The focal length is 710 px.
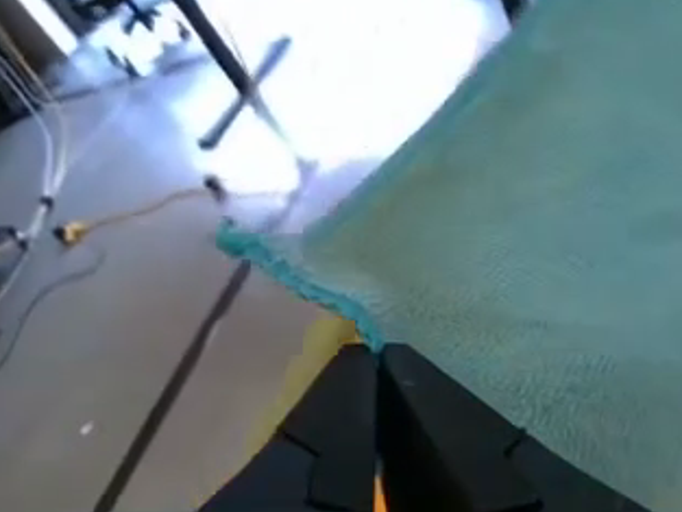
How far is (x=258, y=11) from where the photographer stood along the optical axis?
3908mm

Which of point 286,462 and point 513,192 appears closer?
point 286,462

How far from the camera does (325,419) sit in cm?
7.9

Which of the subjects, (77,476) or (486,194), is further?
(77,476)

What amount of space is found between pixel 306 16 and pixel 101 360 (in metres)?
2.034

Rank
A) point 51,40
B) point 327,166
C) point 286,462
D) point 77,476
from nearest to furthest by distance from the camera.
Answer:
point 286,462 < point 77,476 < point 327,166 < point 51,40

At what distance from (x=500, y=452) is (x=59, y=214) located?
365.1 cm

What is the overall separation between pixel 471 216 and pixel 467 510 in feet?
0.252

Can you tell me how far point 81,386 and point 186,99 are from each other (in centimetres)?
176.0

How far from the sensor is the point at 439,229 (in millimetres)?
131

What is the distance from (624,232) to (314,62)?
3186mm

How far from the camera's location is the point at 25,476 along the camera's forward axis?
2.222 metres

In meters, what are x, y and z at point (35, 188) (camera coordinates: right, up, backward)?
(-1.677, 0.370, -3.797)

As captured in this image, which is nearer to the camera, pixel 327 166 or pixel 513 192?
pixel 513 192

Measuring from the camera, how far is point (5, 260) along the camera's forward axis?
133.67 inches

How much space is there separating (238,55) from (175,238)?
1067 mm

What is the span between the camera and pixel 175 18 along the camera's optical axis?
13.704 ft

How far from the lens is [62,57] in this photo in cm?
502.2

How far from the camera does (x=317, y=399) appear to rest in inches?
3.33

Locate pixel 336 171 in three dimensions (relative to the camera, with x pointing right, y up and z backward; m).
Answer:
(-0.019, 0.305, -2.552)

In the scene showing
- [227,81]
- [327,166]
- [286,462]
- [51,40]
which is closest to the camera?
[286,462]

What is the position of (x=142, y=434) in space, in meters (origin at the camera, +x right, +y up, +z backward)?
(-0.600, -0.540, -2.094)

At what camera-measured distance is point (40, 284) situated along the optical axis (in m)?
3.053
